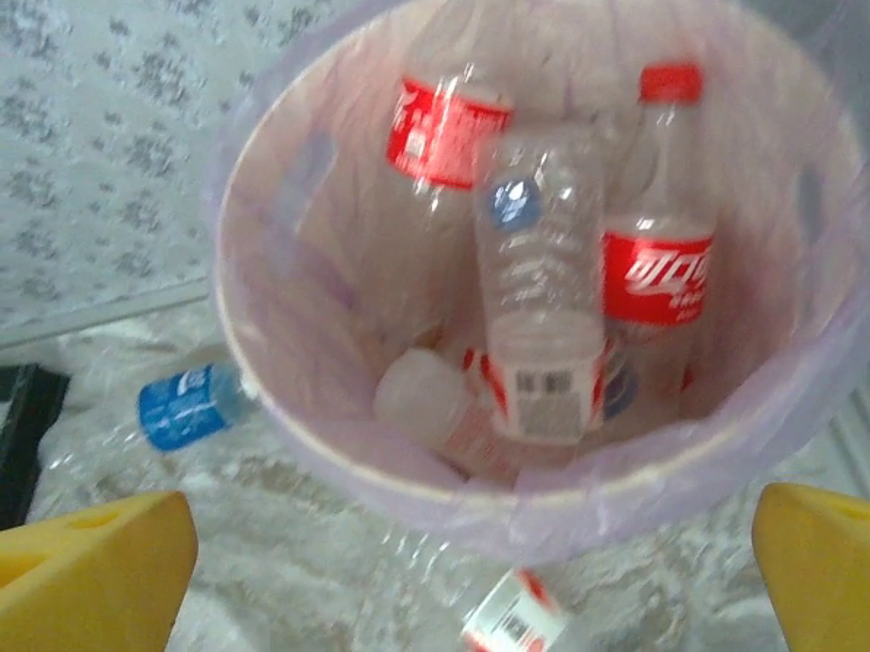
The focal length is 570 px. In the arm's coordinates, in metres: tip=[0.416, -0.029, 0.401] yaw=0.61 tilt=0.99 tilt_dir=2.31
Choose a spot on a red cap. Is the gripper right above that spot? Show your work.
Red cap: at (666, 82)
Spot straight below the gripper: (576, 608)
Gap right in the picture: about 0.081 m
Gap up in the picture: about 0.220 m
Picture right, in the arm's axes = (cos(yaw), sin(yaw)) = (cos(0.61), sin(0.61)) = (0.820, 0.573)
Picture up, in the arm's axes = (-sin(yaw), cos(yaw)) = (-0.573, 0.820)
Move = gap right * picture right + gap up * picture up = 0.081 * (0.820, 0.573) + 0.220 * (-0.573, 0.820) = (-0.060, 0.227) m
Goal = tip + move = (0.416, -0.029) + (-0.060, 0.227) = (0.356, 0.198) m
Distance to move = sqrt((-0.060)^2 + 0.227^2) = 0.235 m
Lined up (within 0.02 m)? 0.235 >= 0.02, so no
